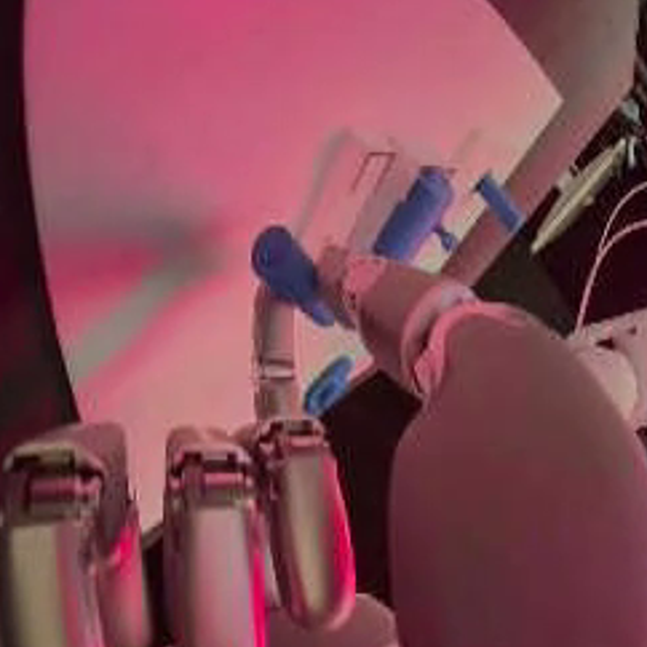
Comparing pixel (164, 46) with pixel (84, 279), the nearer to the camera is pixel (164, 46).
The z-distance from the camera to pixel (453, 1) is 120 millimetres.
The camera is separated from pixel (279, 81) by 103 millimetres.
Relative to the camera, pixel (405, 215) sits at a depth of 175 millimetres.
Pixel (503, 164) lies at roughly 301 millimetres from the camera.
